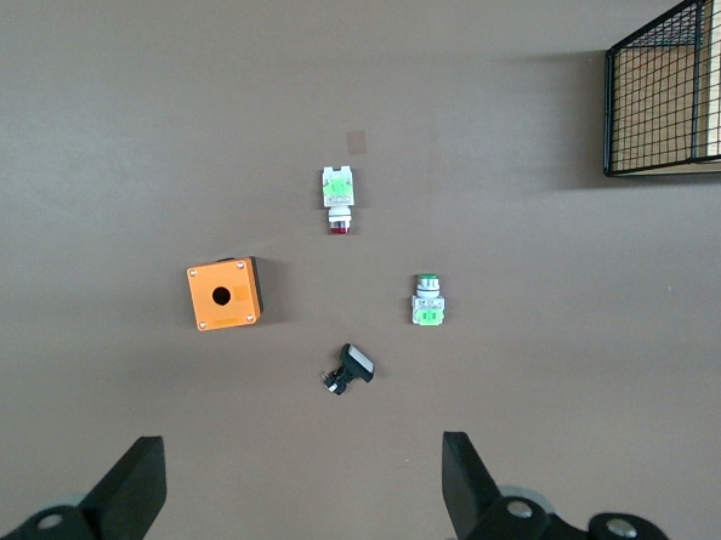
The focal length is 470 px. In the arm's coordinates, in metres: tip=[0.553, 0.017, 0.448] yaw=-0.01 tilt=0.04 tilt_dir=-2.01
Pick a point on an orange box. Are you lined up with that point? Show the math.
Orange box: at (226, 285)
Going straight down, the gripper lands at: (334, 272)
Gap right in the image ≈ -0.128 m
Gap up in the image ≈ -0.006 m
Image right, in the arm's axes = (cos(yaw), sin(yaw)) = (cos(-0.01), sin(-0.01)) = (1.000, -0.010)
Image up, in the arm's axes = (-sin(yaw), cos(yaw)) = (0.010, 1.000)
Move = gap right × image right + gap up × image up = -0.128 × (1.000, -0.010) + (-0.006) × (0.010, 1.000) = (-0.128, -0.005) m
Goal = tip + move = (0.553, 0.017) + (-0.128, -0.005) = (0.425, 0.012) m
Length of the move = √((-0.128)² + (-0.005)²) = 0.128 m
Lined up (within 0.02 m)? 0.128 ≥ 0.02, so no
